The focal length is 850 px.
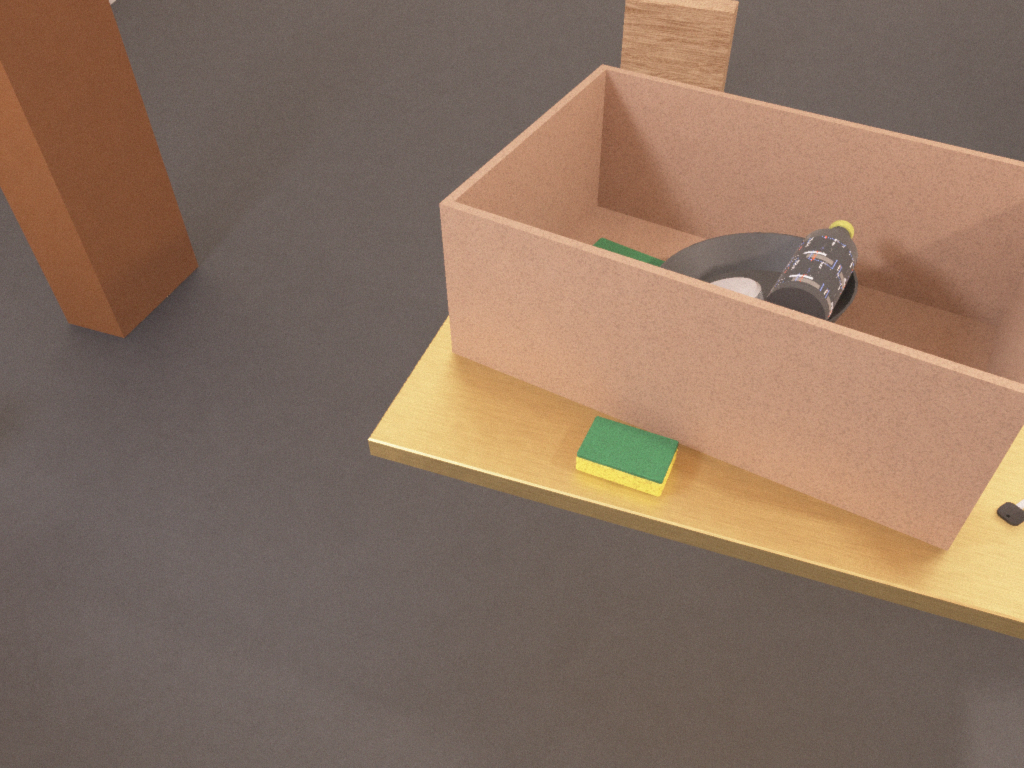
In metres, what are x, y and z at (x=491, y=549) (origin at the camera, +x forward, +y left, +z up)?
(1.624, 0.039, -0.317)

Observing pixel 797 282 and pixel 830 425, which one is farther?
pixel 797 282

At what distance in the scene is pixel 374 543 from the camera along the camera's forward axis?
163.7 centimetres

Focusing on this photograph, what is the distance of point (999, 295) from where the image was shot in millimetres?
1069

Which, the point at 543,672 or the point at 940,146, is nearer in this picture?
the point at 940,146

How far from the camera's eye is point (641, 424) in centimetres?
97.8

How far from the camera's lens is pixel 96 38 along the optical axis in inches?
70.22

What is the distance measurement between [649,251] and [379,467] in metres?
0.81

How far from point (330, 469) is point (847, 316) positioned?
108.4 centimetres

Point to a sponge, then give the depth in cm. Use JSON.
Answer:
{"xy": [627, 455], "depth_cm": 91.7}

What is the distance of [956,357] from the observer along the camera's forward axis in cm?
105.5

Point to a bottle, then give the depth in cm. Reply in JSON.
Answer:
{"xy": [817, 272], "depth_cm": 90.7}

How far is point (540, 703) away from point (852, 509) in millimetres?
722

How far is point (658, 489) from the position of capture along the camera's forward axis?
2.956 feet

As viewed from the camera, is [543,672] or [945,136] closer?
[543,672]

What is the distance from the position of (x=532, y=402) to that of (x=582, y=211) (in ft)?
1.26

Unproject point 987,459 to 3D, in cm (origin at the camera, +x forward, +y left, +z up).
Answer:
(76.5, -42.9, -6.8)

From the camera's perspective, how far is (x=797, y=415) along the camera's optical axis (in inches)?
33.42

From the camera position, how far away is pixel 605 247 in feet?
3.89
